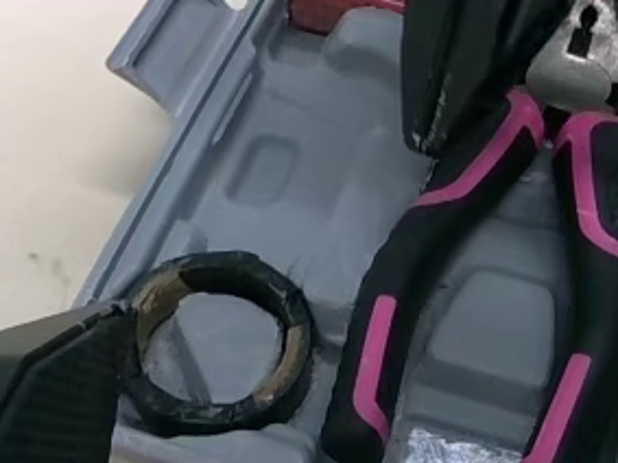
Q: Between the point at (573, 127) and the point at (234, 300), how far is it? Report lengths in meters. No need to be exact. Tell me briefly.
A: The Euclidean distance from the point at (234, 300) to the point at (573, 127) measures 0.09 m.
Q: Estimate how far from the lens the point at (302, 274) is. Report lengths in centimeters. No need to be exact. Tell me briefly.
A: The distance from the camera to the point at (302, 274) is 20 cm.
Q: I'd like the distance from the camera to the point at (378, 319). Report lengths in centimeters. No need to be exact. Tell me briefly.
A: In this image, the depth of the point at (378, 319) is roughly 17 cm.
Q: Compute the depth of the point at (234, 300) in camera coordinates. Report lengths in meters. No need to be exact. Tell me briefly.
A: The point at (234, 300) has a depth from the camera of 0.20 m.
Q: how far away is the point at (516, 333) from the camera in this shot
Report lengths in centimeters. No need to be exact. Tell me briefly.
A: From the lens, the point at (516, 333) is about 19 cm away.
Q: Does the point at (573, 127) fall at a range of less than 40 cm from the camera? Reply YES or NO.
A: YES
